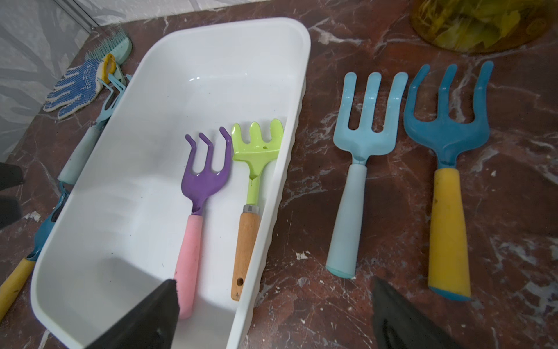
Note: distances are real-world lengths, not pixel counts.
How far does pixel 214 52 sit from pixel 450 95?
1.011ft

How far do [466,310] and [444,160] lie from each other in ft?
0.396

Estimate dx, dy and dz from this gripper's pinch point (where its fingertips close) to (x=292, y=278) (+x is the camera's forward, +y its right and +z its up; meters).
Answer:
(0.108, 0.020, -0.049)

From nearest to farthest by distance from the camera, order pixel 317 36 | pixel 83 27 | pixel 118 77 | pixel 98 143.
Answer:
pixel 98 143 → pixel 317 36 → pixel 118 77 → pixel 83 27

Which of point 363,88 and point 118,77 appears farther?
point 118,77

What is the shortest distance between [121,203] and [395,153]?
35.9cm

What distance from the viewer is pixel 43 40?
51.9cm

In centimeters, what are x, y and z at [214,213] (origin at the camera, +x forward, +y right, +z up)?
(25.0, -7.5, -4.4)

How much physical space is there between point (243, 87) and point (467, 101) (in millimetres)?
279

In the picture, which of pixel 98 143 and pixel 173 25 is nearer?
pixel 98 143

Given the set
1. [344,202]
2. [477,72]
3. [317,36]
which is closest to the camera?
[344,202]

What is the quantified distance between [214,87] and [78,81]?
1.303 feet

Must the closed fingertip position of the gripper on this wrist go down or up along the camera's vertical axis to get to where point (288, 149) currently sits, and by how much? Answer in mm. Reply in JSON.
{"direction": "up", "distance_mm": 72}

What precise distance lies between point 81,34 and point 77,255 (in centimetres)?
68.5

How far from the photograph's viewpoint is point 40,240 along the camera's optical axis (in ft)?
1.034

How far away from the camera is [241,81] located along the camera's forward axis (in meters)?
0.310

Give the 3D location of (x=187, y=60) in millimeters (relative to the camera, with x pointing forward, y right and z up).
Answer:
(309, -134, 171)

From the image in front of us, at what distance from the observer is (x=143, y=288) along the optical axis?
0.789 feet

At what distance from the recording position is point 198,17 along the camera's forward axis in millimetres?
420

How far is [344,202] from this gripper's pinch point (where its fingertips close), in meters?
0.127

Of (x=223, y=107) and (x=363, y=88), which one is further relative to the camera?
(x=223, y=107)

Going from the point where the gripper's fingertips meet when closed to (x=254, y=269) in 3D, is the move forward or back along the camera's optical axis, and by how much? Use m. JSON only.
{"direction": "forward", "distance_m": 0.051}

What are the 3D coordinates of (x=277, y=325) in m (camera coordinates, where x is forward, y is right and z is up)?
(0.193, 0.004, -0.138)

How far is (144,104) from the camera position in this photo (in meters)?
0.288

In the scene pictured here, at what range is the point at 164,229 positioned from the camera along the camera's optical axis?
262mm

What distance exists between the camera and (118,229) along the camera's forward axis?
0.896 ft

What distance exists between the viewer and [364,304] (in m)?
0.180
